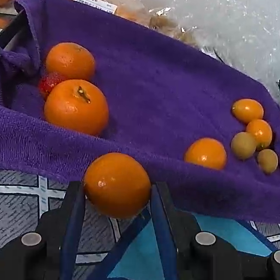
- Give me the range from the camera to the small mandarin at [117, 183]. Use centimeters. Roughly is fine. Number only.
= 11
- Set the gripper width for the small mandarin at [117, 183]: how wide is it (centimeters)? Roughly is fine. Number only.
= 3
